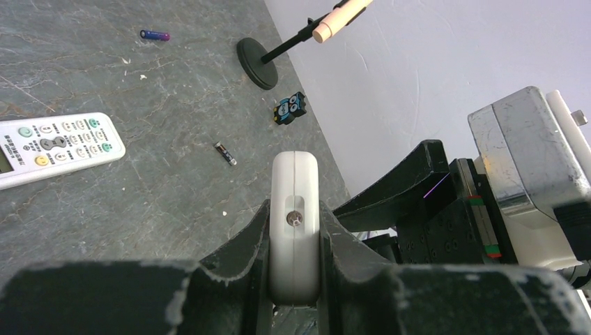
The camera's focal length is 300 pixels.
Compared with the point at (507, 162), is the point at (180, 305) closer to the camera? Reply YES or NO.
YES
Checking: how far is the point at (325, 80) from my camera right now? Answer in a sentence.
The range from the camera to the point at (325, 80) is 33.5 inches.
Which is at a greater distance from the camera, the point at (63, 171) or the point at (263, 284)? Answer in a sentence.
Depth comparison of the point at (63, 171) and the point at (263, 284): the farther is the point at (63, 171).
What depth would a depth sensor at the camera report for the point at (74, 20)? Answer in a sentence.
The camera sees the point at (74, 20) at a depth of 12.9 inches.
